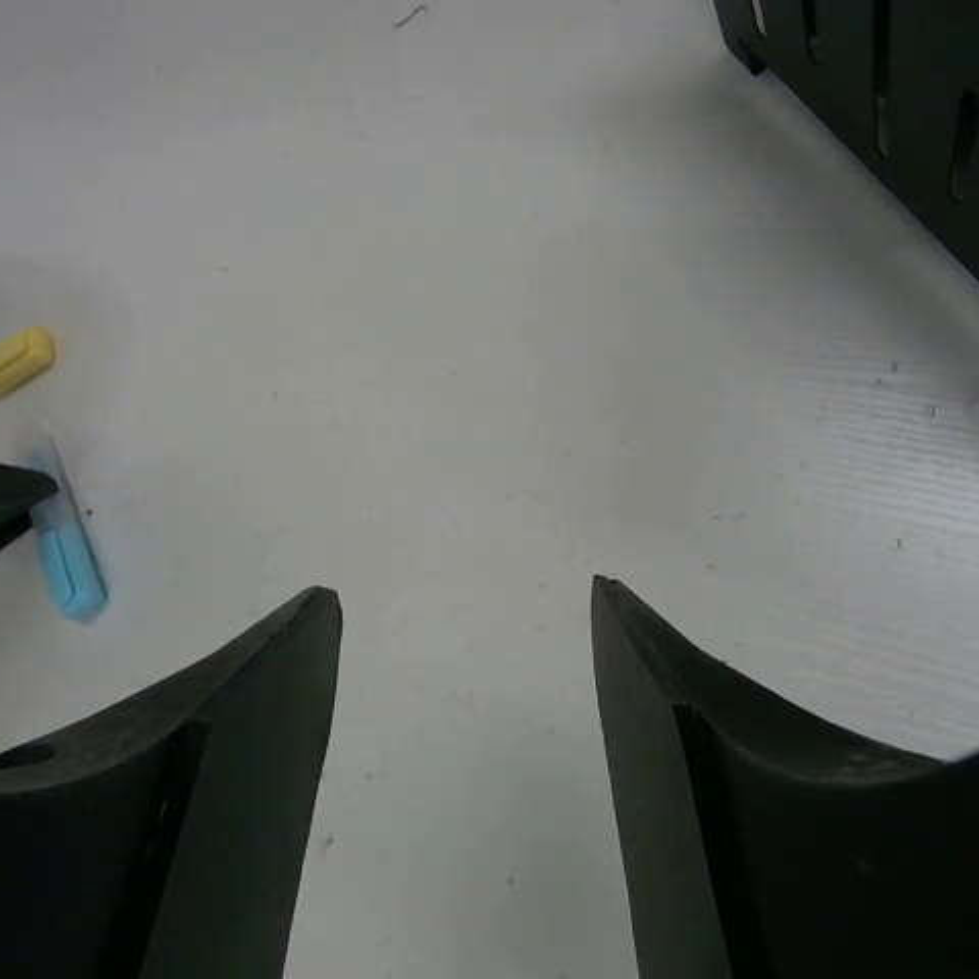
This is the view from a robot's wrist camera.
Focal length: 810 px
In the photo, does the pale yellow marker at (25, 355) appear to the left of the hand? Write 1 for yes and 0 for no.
1

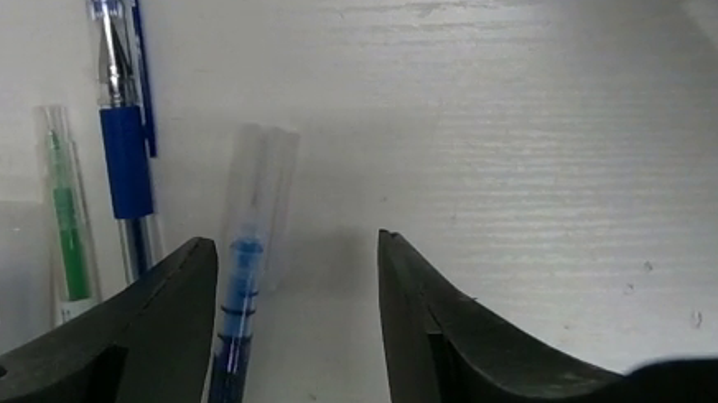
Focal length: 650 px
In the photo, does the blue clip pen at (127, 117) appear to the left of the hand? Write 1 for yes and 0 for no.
1

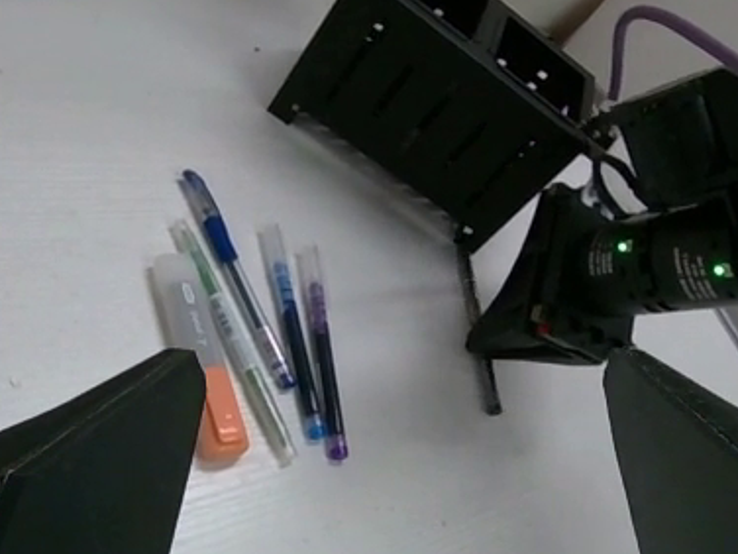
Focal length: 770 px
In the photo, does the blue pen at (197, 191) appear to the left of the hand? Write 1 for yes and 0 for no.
1

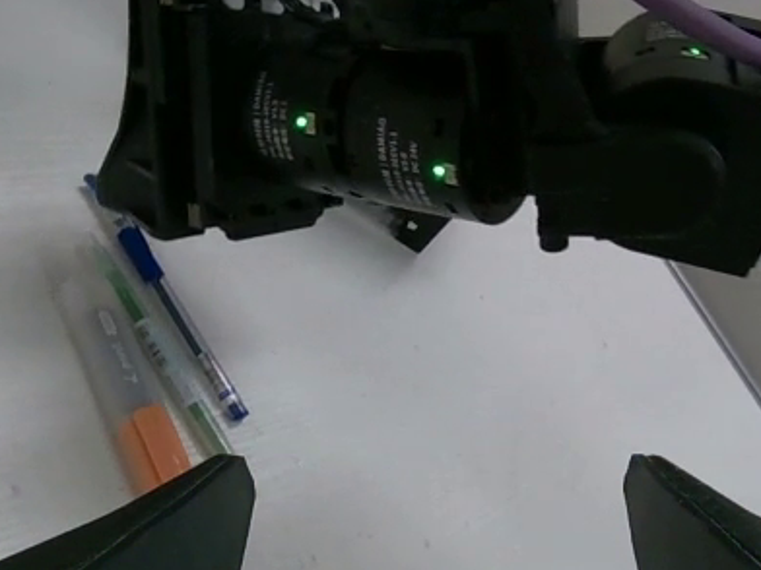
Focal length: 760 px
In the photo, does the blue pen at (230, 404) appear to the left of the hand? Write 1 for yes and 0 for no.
1

